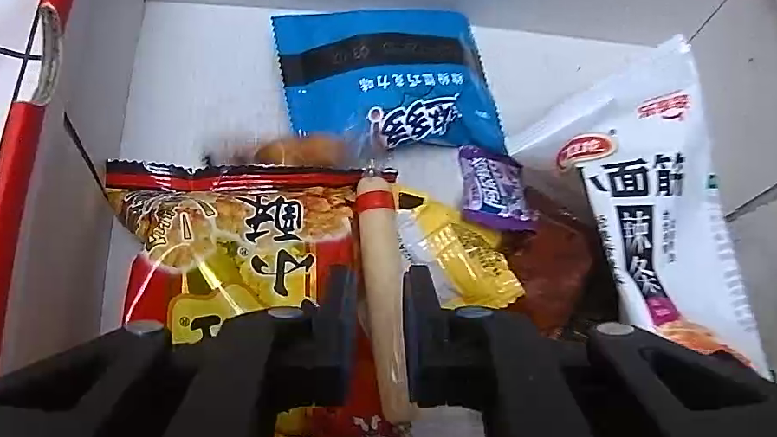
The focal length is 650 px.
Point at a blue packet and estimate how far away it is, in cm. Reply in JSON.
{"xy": [397, 74], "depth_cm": 25.0}
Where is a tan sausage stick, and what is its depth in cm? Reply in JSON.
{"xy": [383, 269], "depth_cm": 19.7}
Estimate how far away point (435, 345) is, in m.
0.097
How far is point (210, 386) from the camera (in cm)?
7.6
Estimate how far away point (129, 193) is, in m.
0.212
